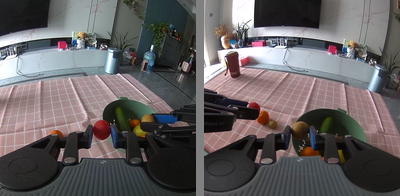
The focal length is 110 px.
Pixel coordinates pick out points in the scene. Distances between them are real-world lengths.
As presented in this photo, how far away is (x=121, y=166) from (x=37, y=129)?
0.356 metres

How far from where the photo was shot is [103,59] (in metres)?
1.943

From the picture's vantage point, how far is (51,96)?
48.3 cm

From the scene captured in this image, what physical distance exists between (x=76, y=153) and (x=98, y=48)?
2.047 meters

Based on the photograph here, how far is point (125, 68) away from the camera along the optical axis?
208.7cm

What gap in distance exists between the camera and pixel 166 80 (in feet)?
6.487

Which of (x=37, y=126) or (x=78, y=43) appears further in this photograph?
(x=78, y=43)

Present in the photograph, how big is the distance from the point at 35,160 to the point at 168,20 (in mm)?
3528

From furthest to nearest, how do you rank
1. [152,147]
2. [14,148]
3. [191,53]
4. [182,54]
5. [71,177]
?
[191,53], [182,54], [14,148], [152,147], [71,177]

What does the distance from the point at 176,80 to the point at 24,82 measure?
3043 mm

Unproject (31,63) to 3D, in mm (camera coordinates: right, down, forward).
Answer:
(-1001, -529, 1420)

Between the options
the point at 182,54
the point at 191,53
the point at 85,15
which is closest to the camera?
the point at 85,15

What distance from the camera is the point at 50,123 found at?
1.173 feet

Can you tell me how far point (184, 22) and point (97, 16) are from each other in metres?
3.201

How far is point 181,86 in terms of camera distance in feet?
6.414

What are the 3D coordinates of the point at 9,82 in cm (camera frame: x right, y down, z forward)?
(-130.1, -23.6, 125.9)

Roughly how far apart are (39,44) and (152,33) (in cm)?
247.8

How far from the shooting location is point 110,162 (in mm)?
57

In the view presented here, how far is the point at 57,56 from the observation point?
5.133ft

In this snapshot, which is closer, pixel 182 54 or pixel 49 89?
pixel 49 89

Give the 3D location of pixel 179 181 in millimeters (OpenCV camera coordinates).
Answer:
(40, 41, 32)

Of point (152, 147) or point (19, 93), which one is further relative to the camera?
point (19, 93)

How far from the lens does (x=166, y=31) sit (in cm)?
205.1
